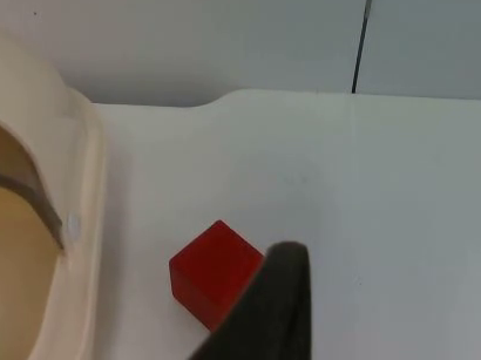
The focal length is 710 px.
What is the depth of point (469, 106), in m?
0.719
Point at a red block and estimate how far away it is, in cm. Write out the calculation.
Pixel: (211, 270)
Edge pixels: (183, 306), (241, 236)
Size in the image = √((241 - 183)² + (306 - 236)²) = 91 px
Actual size ≈ 6.5 cm
Distance = focal length × actual size / size in the image = 710 × 6.5 / 91 = 50.7 cm
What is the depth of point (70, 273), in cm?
39.3
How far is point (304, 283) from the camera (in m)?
0.099
